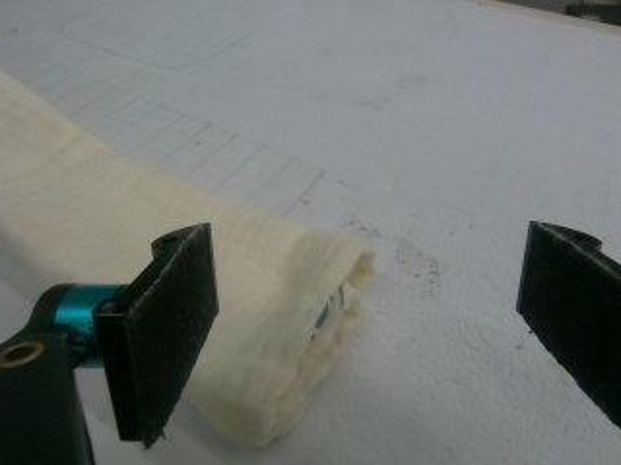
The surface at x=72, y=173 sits 19 centimetres from the camera.
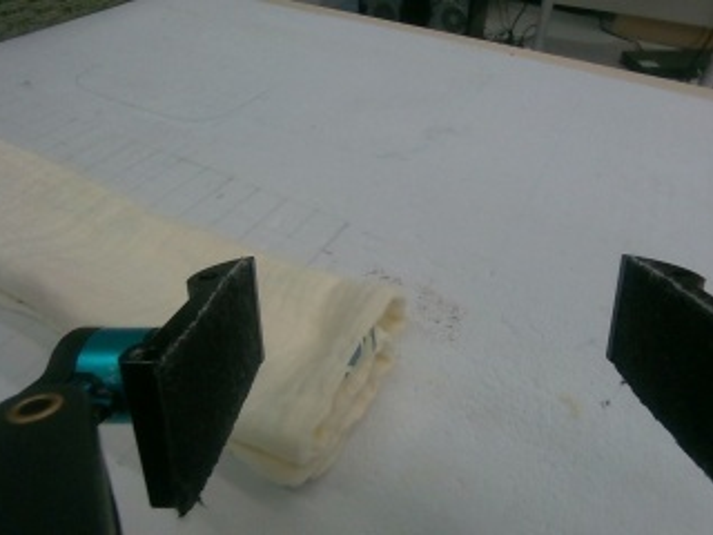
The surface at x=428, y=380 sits 18 centimetres from the camera.
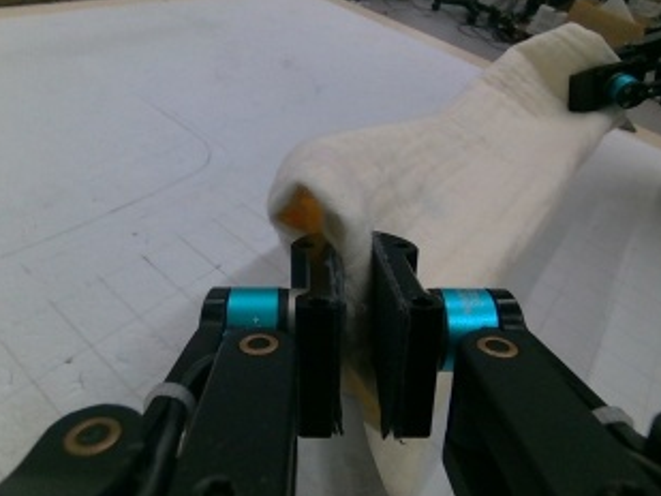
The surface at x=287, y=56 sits 39 centimetres from the camera.
